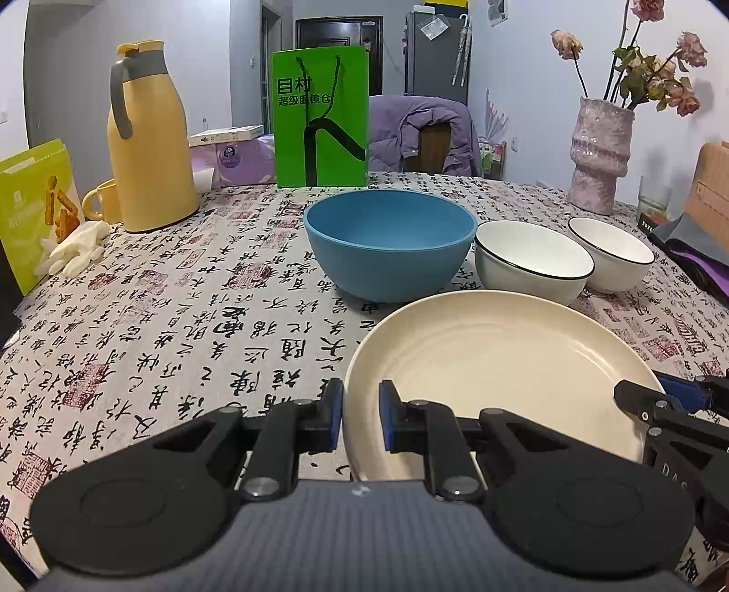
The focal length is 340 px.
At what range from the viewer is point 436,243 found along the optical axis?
327mm

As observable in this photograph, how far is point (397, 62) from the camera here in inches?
150.89

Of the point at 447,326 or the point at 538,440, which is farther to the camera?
the point at 447,326

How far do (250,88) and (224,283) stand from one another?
317.9cm

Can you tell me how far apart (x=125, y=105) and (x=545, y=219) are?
685mm

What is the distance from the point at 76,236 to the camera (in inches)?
14.53

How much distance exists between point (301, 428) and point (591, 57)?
1.53 metres

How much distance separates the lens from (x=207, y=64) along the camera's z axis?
6.816ft

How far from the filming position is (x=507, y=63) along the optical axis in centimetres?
166.5

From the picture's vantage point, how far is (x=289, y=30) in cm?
342.9

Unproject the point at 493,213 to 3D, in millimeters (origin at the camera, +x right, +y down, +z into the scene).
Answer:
(208, -133, 512)

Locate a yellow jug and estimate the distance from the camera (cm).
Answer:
[148, 137], 38.6 cm

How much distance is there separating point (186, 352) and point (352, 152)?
474 millimetres

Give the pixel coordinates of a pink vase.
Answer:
(602, 155)

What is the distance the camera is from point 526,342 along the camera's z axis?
0.22 metres

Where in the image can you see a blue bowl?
(390, 242)

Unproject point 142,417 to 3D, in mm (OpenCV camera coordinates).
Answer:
(-148, 80, 183)

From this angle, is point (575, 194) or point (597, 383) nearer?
point (597, 383)

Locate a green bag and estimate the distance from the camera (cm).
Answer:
[321,116], 53.3 cm

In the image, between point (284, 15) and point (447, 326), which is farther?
point (284, 15)

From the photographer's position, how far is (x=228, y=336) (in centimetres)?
25.6
